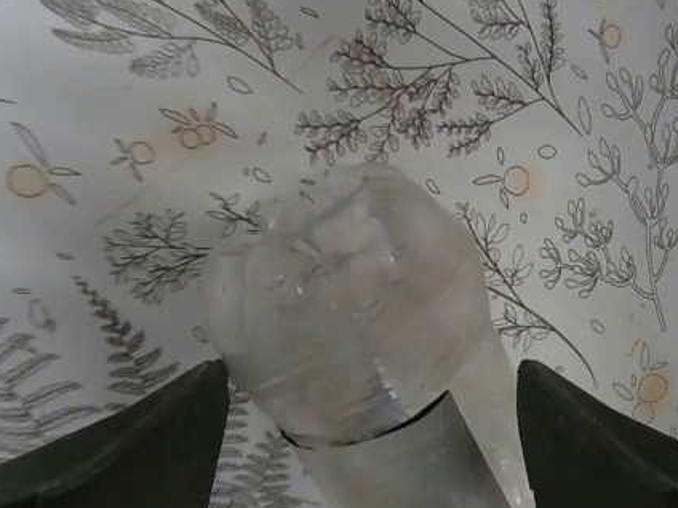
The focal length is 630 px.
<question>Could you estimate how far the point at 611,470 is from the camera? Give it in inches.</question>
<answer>3.3 inches</answer>
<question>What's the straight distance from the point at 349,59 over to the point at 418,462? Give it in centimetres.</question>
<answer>10.8 centimetres</answer>
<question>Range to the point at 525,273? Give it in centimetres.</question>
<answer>19.7 centimetres</answer>
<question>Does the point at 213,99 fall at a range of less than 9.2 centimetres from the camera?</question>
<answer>no</answer>
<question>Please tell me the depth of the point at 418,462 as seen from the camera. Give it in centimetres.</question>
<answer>14.6 centimetres</answer>
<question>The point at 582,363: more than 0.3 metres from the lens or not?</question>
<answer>no</answer>
